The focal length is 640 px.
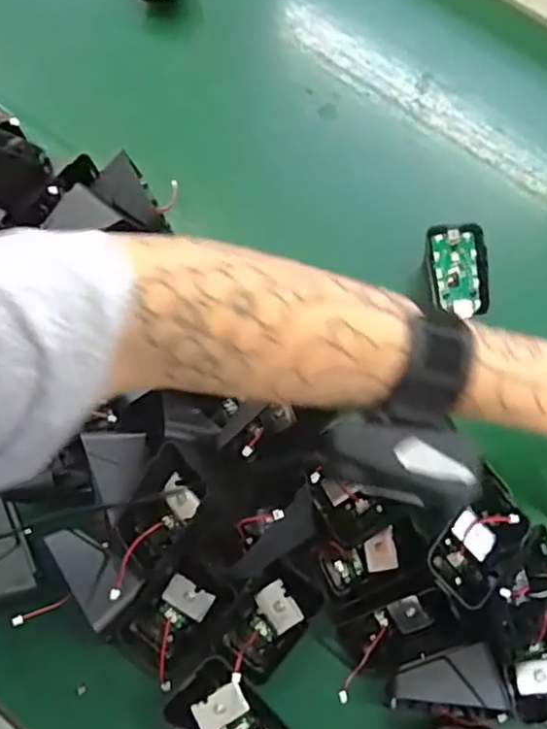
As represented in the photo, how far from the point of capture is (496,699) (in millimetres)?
331

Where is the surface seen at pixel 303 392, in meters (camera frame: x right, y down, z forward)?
(0.014, 0.013, 0.290)

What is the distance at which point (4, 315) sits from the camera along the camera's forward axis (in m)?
0.23

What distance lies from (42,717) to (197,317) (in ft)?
0.92

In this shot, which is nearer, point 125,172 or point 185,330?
point 185,330

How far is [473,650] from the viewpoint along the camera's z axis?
0.35 meters

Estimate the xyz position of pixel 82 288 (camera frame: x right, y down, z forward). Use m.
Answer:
(-0.070, -0.027, 0.248)

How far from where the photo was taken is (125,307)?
0.836ft

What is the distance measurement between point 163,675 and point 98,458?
0.13 metres

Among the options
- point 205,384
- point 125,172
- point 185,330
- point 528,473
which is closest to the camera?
point 185,330

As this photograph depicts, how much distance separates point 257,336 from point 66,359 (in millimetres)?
75

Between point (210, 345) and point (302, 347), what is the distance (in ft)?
0.13

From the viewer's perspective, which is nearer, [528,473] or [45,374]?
[45,374]

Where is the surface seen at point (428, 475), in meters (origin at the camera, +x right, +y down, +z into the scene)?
(0.070, 0.050, 0.278)

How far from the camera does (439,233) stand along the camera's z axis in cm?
46.5

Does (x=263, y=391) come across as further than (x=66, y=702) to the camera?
No

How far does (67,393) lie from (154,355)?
0.133 feet

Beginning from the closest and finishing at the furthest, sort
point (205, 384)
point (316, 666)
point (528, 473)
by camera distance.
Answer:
point (205, 384) < point (316, 666) < point (528, 473)

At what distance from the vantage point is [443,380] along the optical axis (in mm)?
284

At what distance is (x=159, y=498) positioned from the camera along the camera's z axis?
1.225ft

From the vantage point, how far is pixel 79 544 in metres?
0.39

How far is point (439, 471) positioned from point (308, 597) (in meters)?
0.13

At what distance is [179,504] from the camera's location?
36.8 cm
